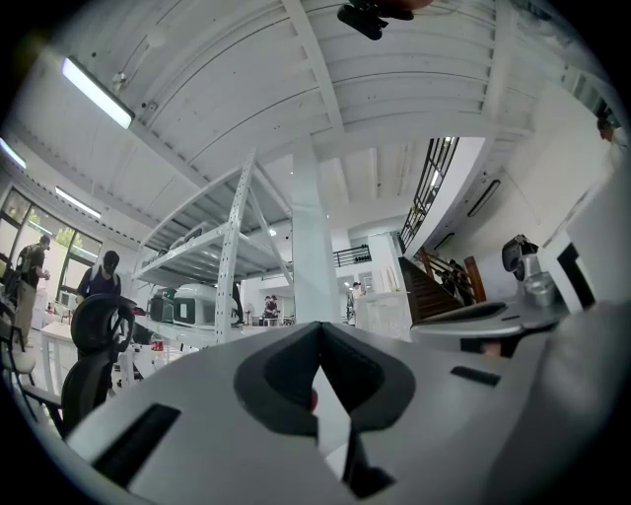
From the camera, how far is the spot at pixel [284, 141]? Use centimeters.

About 147.9 cm.

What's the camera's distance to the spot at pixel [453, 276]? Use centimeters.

About 300.4 cm.

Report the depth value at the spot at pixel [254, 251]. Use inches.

About 29.3 in.

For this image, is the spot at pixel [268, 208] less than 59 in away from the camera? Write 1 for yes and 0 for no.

1

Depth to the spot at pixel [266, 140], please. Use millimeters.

About 1425 mm.

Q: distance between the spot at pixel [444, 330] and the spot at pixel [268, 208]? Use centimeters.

About 113.6 cm.

